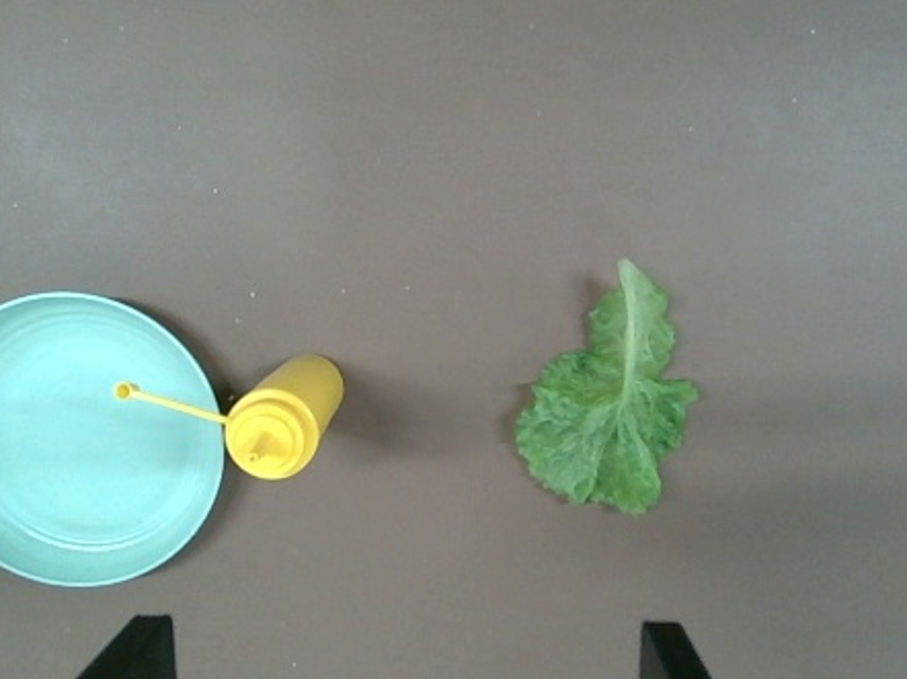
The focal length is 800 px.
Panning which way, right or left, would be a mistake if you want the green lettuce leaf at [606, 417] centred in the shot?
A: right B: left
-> B
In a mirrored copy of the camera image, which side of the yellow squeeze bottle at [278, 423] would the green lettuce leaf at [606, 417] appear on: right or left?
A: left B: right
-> A
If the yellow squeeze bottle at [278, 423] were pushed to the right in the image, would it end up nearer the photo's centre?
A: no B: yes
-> B
